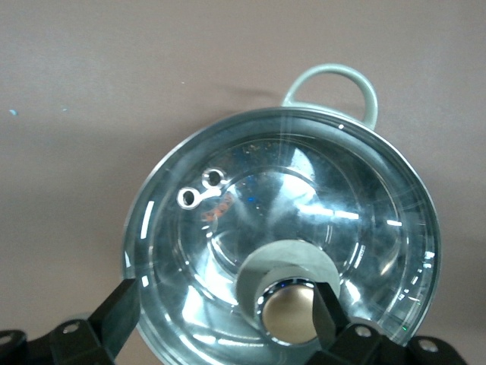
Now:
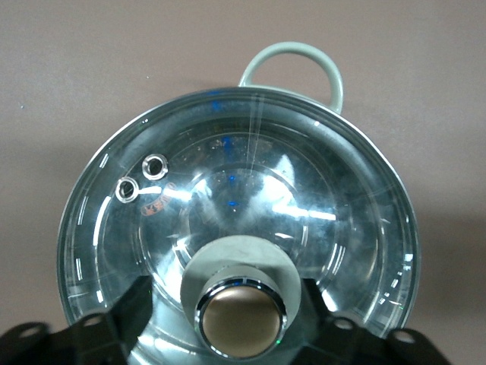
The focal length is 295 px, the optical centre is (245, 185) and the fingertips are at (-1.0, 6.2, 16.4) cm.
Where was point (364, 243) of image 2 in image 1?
[385, 241]
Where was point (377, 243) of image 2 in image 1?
[398, 242]
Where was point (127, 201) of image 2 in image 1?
[191, 208]
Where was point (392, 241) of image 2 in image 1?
[416, 242]
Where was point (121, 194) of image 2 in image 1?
[185, 202]
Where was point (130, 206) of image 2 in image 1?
[188, 211]
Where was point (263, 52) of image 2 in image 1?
[308, 73]
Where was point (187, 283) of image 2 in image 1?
[243, 281]
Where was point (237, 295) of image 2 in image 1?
[293, 291]
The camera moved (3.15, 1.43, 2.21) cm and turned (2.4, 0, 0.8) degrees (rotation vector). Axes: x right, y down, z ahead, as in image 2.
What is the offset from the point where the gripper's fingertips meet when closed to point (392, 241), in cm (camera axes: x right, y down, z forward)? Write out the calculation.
In image 1: (416, 242)
Lens distortion: small
Corrected for the turn = (416, 242) rotated by (-2.4, 0, -0.8) degrees = (418, 253)
Disparity in x = 418 - 392 = 26 px
Pixels from centre = 418 - 245 = 173 px
Depth = (focal length * move right - pixels from centre * move ahead) / disparity = (295 * 3.15 - 173 * 2.21) / 26 = (929.25 - 382.33) / 26 = 546.92 / 26 = 21.0 cm
Right of the camera = (x - centre x) * depth / focal length = (392 - 245) * 21.0 / 295 = 10.5 cm
Down from the camera = (y - centre y) * depth / focal length = (241 - 185) * 21.0 / 295 = 4.0 cm
Offset = (right, down, depth) - fingertips = (10.5, 4.0, 21.0) - (-1.0, 6.2, 16.4) = (11.5, -2.2, 4.6) cm
Between the fingers? no
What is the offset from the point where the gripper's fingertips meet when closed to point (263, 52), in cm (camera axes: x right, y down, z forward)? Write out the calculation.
In image 1: (308, 73)
Lens distortion: small
Corrected for the turn = (308, 73) rotated by (-2.4, 0, -0.8) degrees = (306, 86)
Disparity in x = 306 - 263 = 43 px
Pixels from centre = 306 - 245 = 61 px
Depth = (focal length * move right - pixels from centre * move ahead) / disparity = (295 * 3.15 - 61 * 2.21) / 43 = (929.25 - 134.81) / 43 = 794.44 / 43 = 18.5 cm
Right of the camera = (x - centre x) * depth / focal length = (263 - 245) * 18.5 / 295 = 1.1 cm
Down from the camera = (y - centre y) * depth / focal length = (52 - 185) * 18.5 / 295 = -8.3 cm
Offset = (right, down, depth) - fingertips = (1.1, -8.3, 18.5) - (-1.0, 6.2, 16.4) = (2.1, -14.5, 2.1) cm
Between the fingers? no
